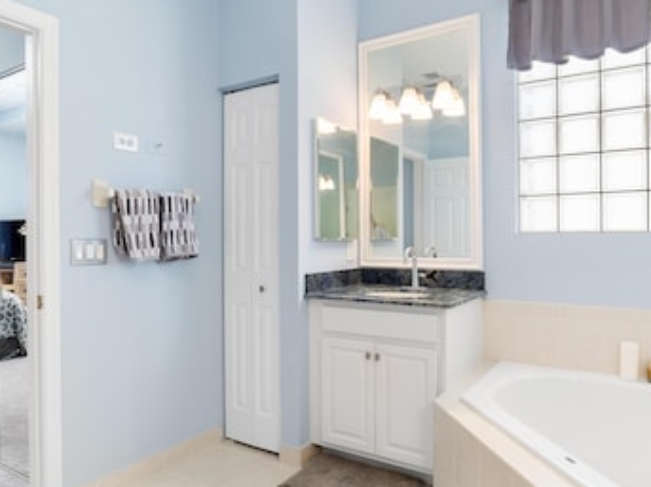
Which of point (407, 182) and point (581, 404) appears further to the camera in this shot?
point (407, 182)

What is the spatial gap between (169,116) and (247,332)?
1221mm

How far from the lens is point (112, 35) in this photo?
232cm

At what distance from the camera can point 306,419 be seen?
101 inches

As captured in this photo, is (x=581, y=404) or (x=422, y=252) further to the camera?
(x=422, y=252)

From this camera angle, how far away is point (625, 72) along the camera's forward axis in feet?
7.36

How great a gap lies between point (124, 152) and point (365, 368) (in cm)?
155

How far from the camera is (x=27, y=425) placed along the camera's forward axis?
228 centimetres

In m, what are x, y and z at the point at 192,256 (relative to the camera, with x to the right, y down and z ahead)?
(-0.67, 0.07, 2.60)

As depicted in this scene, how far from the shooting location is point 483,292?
2.54m

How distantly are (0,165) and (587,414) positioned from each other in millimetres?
3064

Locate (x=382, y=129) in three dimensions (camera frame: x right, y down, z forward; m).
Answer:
(0.37, -0.71, 2.96)

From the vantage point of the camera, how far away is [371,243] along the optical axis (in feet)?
9.77

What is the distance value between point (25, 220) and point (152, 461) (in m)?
1.29

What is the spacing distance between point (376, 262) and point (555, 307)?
106 cm

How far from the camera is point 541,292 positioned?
2.40 metres

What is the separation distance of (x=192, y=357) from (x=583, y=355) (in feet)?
6.62

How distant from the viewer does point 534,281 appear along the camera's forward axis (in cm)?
243

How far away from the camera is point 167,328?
257 centimetres

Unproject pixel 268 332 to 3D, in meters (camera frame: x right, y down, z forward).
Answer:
(-0.29, 0.48, 2.66)

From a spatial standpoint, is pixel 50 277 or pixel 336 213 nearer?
pixel 50 277
